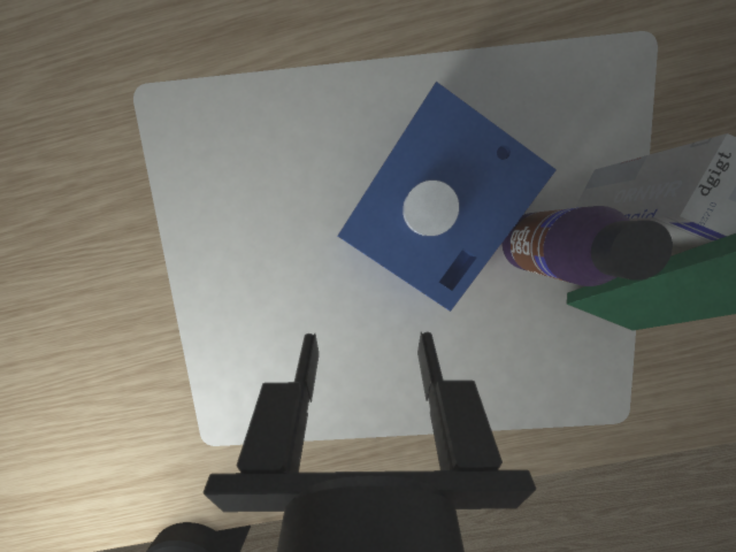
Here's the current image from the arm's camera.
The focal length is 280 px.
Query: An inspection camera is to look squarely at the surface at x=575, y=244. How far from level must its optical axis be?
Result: 30°
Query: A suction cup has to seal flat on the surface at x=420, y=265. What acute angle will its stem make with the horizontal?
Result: 90°
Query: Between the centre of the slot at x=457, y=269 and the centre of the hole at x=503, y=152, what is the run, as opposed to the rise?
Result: 8.5 centimetres
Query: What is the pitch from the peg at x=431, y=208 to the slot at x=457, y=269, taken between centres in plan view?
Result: 4.9 centimetres
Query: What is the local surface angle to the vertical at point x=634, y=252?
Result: 90°
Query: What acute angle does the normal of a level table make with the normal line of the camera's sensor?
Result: 10°
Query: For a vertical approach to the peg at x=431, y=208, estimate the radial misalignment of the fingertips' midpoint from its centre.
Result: 8.5 centimetres
